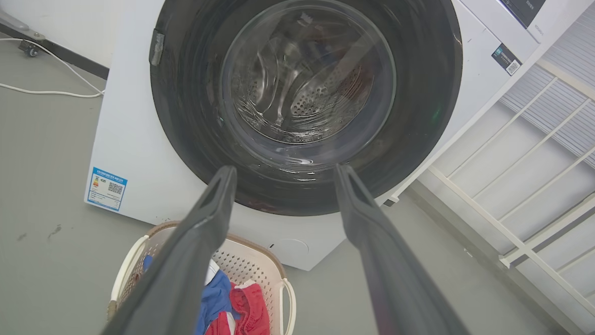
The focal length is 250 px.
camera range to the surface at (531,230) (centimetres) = 151.8
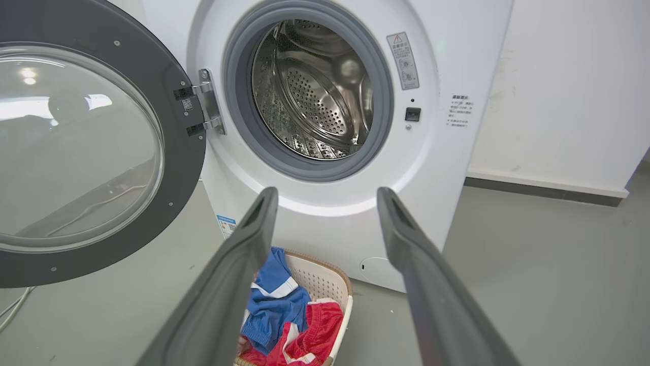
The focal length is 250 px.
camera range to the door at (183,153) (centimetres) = 50.6
